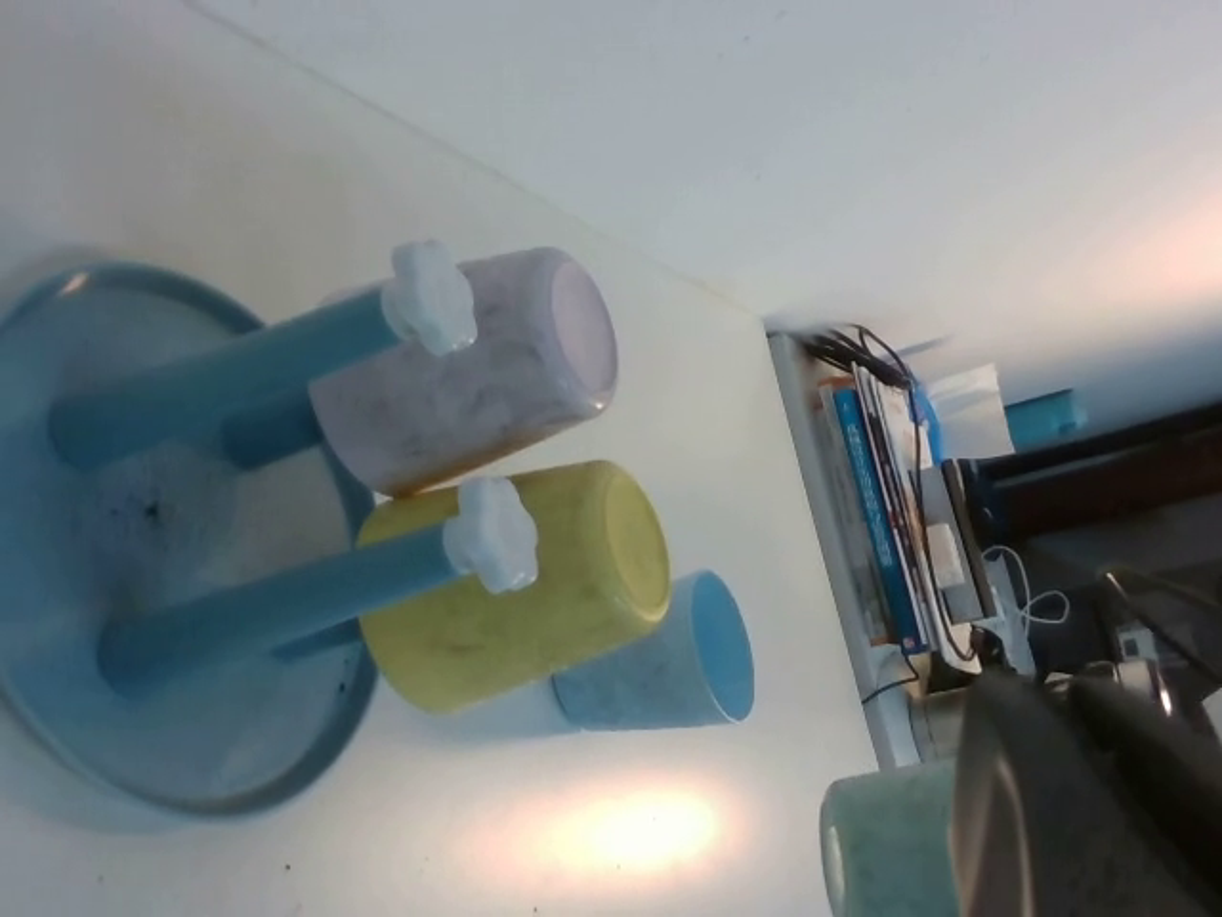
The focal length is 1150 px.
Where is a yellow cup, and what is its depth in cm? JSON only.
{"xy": [455, 644], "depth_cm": 37.0}
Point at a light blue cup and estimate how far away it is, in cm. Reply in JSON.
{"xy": [684, 677], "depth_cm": 54.4}
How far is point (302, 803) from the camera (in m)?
0.415
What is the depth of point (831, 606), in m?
1.121
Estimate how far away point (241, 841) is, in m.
0.386
